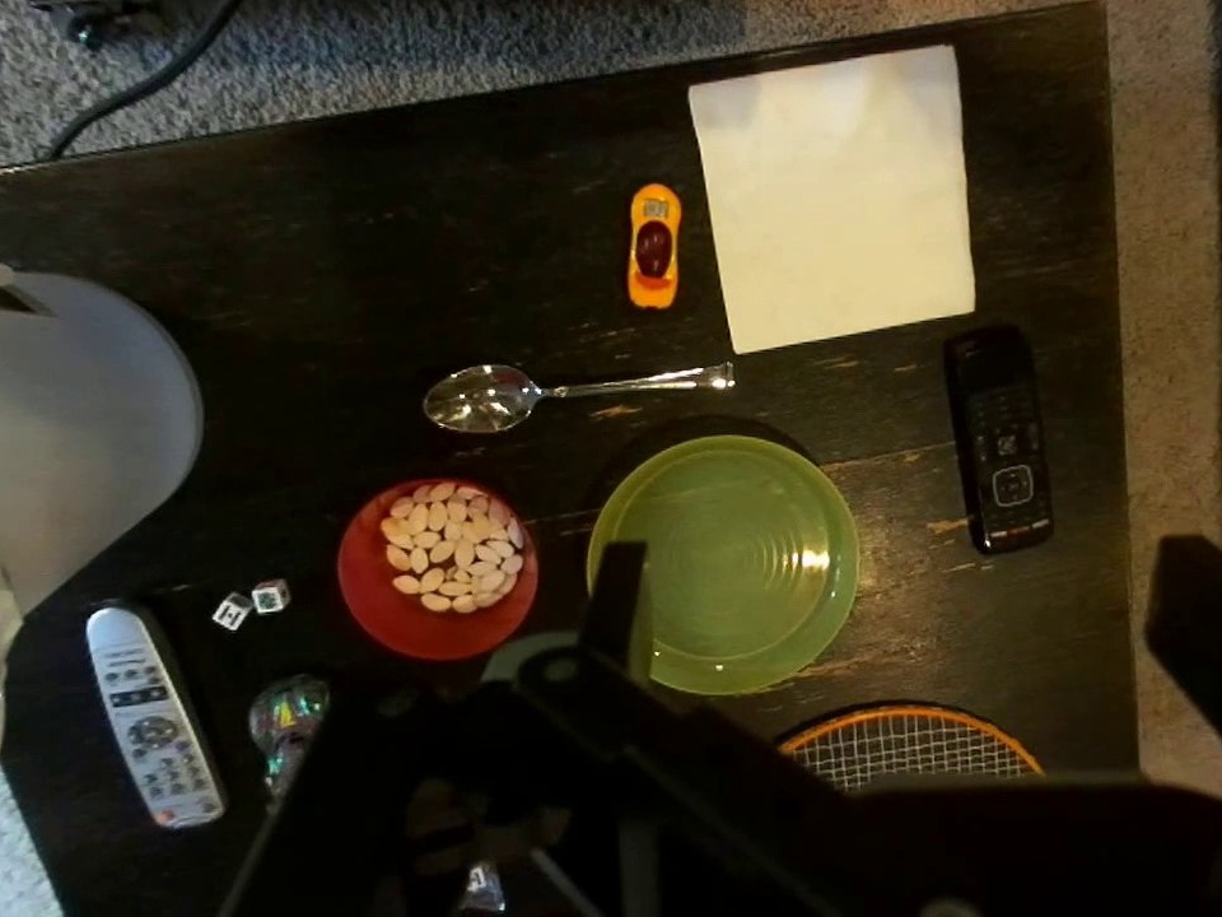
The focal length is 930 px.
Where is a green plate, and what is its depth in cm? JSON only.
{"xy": [728, 567], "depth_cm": 65.1}
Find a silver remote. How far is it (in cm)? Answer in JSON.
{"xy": [155, 718], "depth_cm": 62.0}
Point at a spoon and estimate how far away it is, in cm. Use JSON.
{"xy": [486, 398], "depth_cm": 57.9}
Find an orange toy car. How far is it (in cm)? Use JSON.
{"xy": [654, 248], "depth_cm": 57.2}
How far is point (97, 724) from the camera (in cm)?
63.0
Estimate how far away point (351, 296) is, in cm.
57.5
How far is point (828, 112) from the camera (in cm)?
57.6
